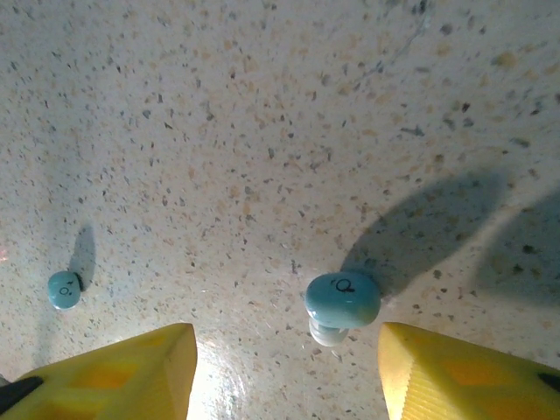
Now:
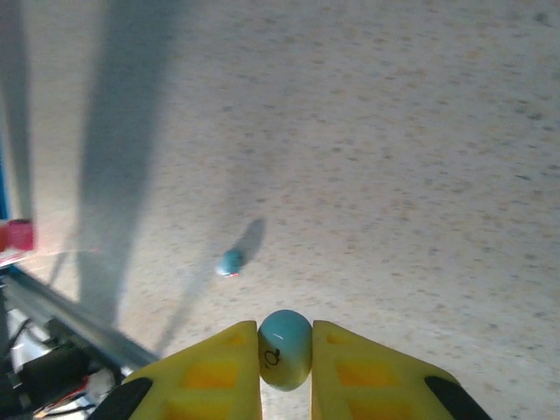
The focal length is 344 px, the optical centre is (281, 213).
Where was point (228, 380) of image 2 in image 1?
on the gripper
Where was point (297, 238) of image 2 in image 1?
[130, 252]
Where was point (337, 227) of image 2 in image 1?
[170, 234]
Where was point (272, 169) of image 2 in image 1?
[82, 153]
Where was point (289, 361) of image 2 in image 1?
moved
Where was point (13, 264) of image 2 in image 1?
out of view
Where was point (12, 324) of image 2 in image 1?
out of view
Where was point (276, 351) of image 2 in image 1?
moved
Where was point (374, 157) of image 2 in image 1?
[194, 121]
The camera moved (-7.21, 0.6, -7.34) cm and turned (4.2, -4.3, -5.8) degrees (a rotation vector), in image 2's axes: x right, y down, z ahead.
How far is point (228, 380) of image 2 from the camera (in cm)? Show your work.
Match in image 1: it moves with the camera, so can't triangulate
Depth by eye ≈ 6.9 cm
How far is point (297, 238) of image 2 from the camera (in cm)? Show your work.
Match in image 1: (130, 252)
Lens distortion: small
Without the rotation = (130, 252) rotated by (-4.2, 4.3, 5.8) degrees = (154, 262)
Shift in x = 154 - 297 = -143 px
Pixels from centre = 154 - 281 = -127 px
Depth = (focal length × move right - pixels from centre × move ahead) / shift = (344 × (-7.21) - (-127) × (-7.34)) / (-143) = (-2480.24 - 932.18) / (-143) = -3412.42 / (-143) = 23.9 cm
